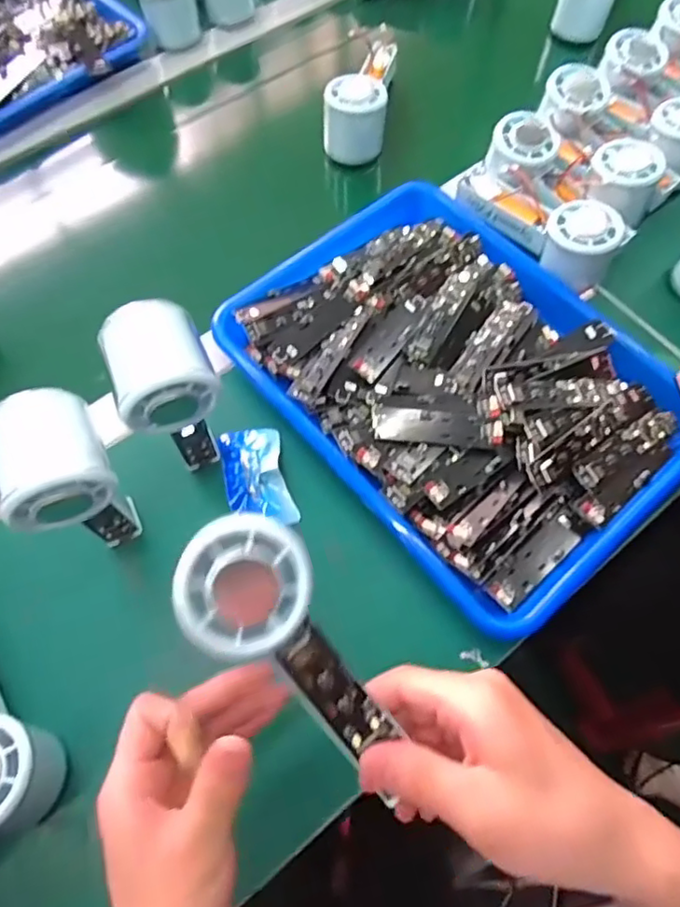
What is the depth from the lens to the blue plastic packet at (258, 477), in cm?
44.6
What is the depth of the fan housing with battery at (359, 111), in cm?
59.1
